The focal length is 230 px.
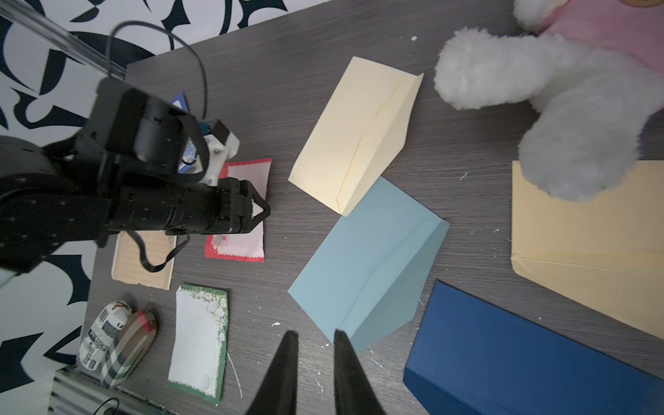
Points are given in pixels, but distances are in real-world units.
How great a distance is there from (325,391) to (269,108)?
0.436m

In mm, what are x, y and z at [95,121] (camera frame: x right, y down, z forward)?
(-179, -66, 185)

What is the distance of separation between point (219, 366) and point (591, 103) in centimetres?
54.7

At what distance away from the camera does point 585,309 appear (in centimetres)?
23.9

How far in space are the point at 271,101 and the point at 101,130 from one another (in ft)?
0.953

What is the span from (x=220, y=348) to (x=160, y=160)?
324mm

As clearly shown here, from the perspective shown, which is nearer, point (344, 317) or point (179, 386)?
point (344, 317)

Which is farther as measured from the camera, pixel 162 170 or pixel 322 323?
pixel 322 323

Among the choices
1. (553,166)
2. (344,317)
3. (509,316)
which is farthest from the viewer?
(344,317)

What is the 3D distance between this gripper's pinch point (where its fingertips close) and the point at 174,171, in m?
0.204

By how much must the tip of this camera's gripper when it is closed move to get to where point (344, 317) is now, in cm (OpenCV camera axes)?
(3.4, 9.1, 23.2)

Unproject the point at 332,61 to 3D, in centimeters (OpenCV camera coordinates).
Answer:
(2.2, -23.5, 39.4)

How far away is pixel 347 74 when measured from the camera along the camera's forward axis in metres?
0.378

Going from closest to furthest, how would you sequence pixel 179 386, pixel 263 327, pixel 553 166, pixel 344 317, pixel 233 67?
pixel 553 166 → pixel 344 317 → pixel 263 327 → pixel 179 386 → pixel 233 67

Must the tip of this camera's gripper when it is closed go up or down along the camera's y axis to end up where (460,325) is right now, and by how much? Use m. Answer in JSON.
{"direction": "down", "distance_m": 0.078}

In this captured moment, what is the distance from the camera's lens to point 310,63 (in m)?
0.410

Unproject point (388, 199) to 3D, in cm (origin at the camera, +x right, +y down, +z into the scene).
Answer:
(9.7, -1.3, 32.7)

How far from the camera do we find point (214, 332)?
1.324 feet

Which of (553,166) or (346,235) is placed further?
(346,235)

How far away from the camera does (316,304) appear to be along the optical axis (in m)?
0.345

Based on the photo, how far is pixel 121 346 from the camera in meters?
0.427

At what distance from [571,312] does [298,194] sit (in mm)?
352

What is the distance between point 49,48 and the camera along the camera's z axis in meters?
0.524

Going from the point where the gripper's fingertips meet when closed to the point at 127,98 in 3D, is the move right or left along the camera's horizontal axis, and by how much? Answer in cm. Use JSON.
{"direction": "left", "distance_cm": 14.8}

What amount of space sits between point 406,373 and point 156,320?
46.5cm

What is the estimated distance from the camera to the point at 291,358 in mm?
77

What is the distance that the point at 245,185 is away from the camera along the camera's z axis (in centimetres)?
31.2
